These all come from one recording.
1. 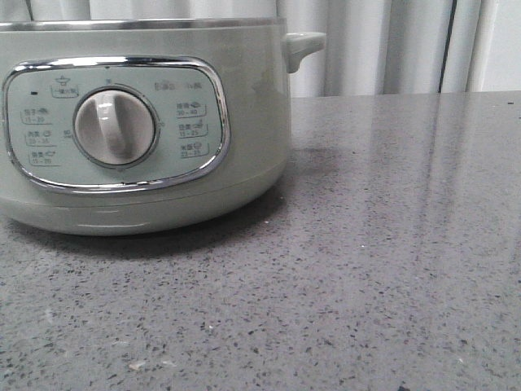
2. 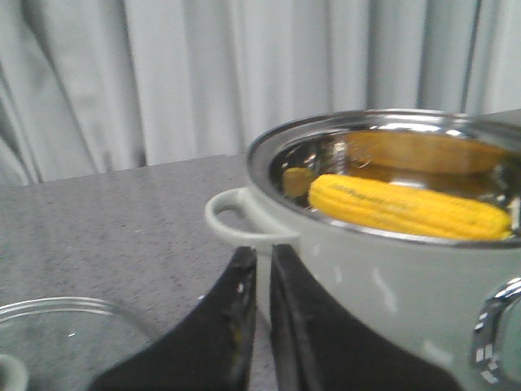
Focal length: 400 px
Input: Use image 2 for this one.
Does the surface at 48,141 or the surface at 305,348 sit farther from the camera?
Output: The surface at 48,141
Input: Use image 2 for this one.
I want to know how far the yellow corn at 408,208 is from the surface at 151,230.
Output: 29.8 cm
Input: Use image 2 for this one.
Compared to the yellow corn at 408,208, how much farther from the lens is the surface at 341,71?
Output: 39.7 cm
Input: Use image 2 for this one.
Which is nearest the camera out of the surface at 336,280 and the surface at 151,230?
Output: The surface at 336,280
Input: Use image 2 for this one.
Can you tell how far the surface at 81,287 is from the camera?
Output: 38.9 cm
